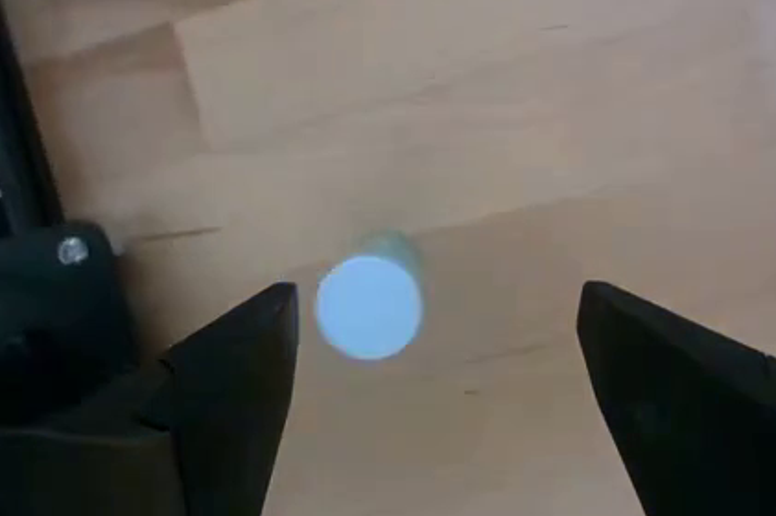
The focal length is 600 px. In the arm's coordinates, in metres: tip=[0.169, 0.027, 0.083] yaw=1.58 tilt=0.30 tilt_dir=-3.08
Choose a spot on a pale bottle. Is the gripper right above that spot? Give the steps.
Pale bottle: pixel (371, 303)
Going straight down, the gripper lands at: (425, 279)
Error right in the picture ≈ -0.013 m
Error up in the picture ≈ -0.005 m
Picture right, in the arm's axes = (cos(yaw), sin(yaw)) = (cos(1.58), sin(1.58)) = (-0.009, 1.000)
Picture up, in the arm's axes = (-sin(yaw), cos(yaw)) = (-1.000, -0.009)
Move = error right × picture right + error up × picture up = -0.013 × (-0.009, 1.000) + (-0.005) × (-1.000, -0.009) = (0.005, -0.013) m
Target = tip + move = (0.169, 0.027) + (0.005, -0.013) = (0.174, 0.014) m
Length of the move = √(0.005² + (-0.013)²) = 0.014 m
Lined up (within 0.02 m)? 0.014 < 0.02, so yes
